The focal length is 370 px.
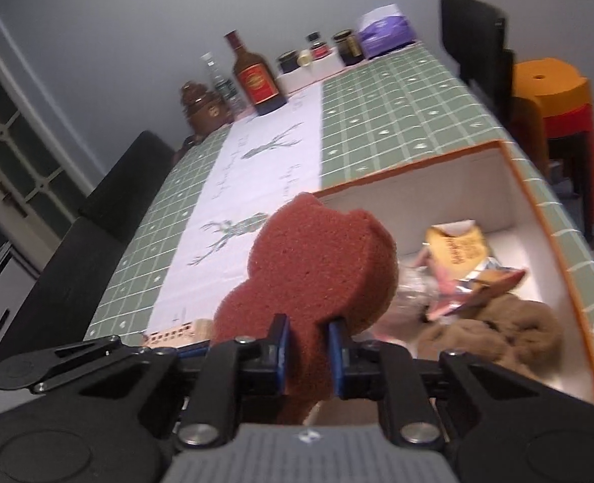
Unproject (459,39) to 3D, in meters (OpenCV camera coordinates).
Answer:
(0.358, -0.449, 0.701)

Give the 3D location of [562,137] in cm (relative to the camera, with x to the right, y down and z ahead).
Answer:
(72.6, -28.5, 82.3)

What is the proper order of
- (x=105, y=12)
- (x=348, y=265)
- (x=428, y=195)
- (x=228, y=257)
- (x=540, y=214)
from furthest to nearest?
1. (x=105, y=12)
2. (x=228, y=257)
3. (x=428, y=195)
4. (x=540, y=214)
5. (x=348, y=265)

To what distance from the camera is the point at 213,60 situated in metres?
1.064

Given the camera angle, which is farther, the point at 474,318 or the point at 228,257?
the point at 228,257

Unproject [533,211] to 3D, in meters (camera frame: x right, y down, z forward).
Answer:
(0.179, -0.022, 0.247)

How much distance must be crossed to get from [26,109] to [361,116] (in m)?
1.327

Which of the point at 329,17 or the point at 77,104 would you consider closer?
the point at 329,17

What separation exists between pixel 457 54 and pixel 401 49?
22.5 centimetres

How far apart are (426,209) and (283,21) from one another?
0.895 m

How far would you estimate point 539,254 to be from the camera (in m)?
0.260

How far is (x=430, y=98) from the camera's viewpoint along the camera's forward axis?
2.136 ft

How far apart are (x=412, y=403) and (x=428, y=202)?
12.73 inches

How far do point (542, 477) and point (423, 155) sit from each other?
0.543m

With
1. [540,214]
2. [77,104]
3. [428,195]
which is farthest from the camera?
[77,104]

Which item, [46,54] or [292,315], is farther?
[46,54]

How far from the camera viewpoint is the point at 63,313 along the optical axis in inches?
25.50

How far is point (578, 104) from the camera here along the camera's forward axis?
754 millimetres

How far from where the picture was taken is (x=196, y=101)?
3.567ft

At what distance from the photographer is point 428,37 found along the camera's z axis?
3.220ft

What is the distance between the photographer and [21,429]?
4.8 cm

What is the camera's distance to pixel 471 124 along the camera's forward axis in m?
0.529

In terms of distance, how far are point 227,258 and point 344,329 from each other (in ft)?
1.577
